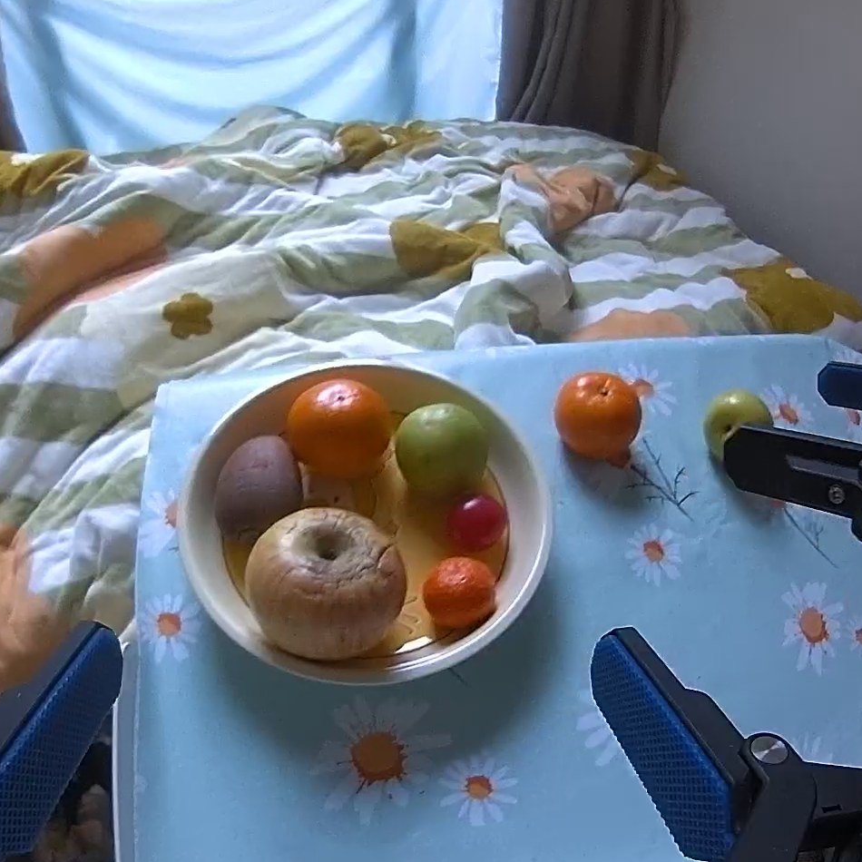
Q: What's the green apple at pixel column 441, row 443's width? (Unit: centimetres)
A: 5.2 centimetres
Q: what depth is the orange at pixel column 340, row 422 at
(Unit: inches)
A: 11.8 inches
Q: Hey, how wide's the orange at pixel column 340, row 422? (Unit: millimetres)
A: 58 millimetres
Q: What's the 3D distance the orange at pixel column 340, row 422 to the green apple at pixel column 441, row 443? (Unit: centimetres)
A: 5.5 centimetres
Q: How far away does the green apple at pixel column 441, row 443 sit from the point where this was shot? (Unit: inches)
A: 11.5 inches
